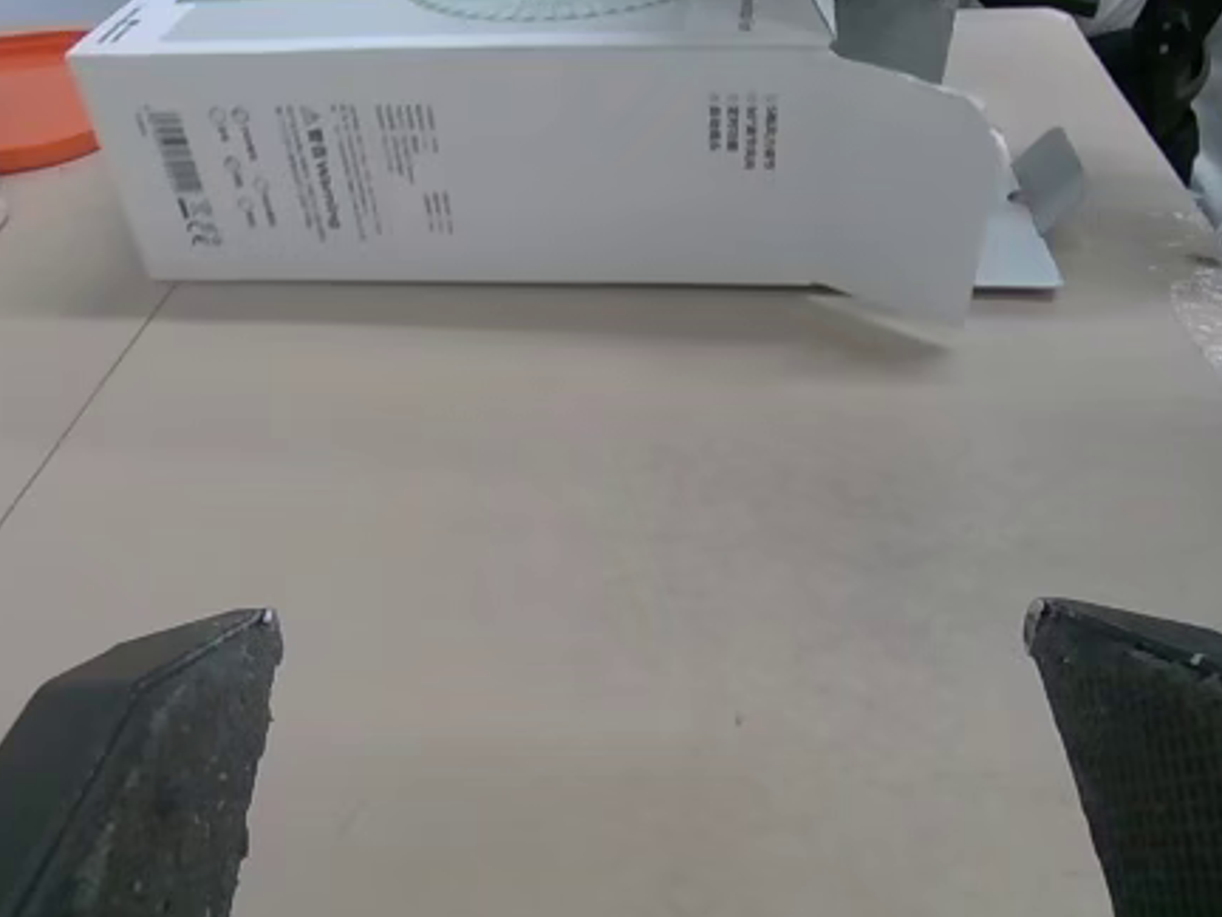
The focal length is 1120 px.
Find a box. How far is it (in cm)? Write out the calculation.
Location: (465, 111)
Edge pixels: (71, 63), (989, 117)
Size in the image = sqrt((989 - 71)^2 + (117 - 63)^2) = 920 px
True size ≈ 30.9 cm
Depth = focal length * true size / size in the image = 1120 * 30.9 / 920 = 37.6 cm
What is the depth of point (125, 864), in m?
0.067
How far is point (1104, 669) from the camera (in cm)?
8.9
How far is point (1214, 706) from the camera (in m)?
0.075
